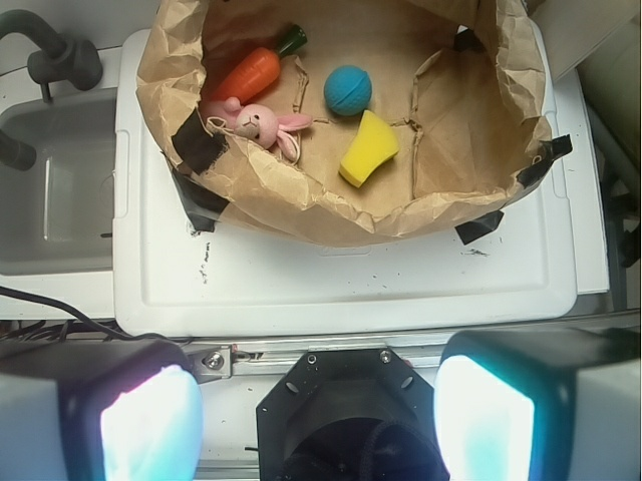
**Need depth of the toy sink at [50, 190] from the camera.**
0.321 metres

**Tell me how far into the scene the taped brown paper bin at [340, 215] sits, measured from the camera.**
0.166 metres

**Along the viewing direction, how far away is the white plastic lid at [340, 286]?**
0.291 metres

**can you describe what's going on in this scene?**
a brown paper container held with black tape sits on a white plastic surface, with a few toys inside it. there's a grey sink with a tap off to the left. parts of the gripper show along the bottom, with two bright glowing patches.

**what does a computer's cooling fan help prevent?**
overheating

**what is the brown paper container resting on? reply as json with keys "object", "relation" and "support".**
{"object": "brown paper container", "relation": "on", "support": "white plastic surface"}

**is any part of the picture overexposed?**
yes, the two glowing patches near the bottom are blown out to white and cyan.

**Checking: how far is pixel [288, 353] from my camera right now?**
0.288 metres

